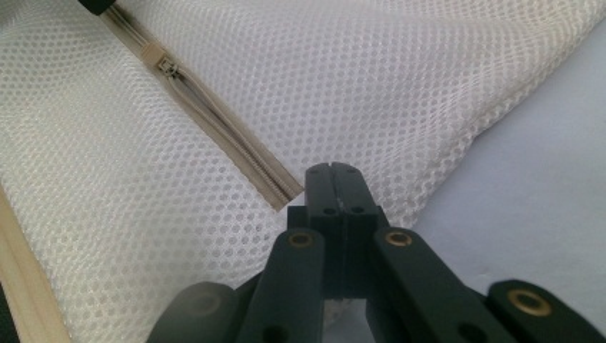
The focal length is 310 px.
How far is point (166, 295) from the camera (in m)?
0.087
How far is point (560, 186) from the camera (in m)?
0.108
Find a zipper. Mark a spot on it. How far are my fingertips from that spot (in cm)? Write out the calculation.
Where the fingertips would meet: at (327, 189), depth ≈ 11.2 cm
Zipper: at (257, 163), depth ≈ 10.9 cm
Forward = object depth - fingertip depth = 10.9 - 11.2 = -0.3 cm
Right of the fingertips ≈ -2.4 cm
Down from the fingertips ≈ -0.9 cm
Distance = √(forward² + right² + down²) = √((-0.3)² + (-2.4)² + (-0.9)²) = 2.6 cm
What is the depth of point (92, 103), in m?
0.147
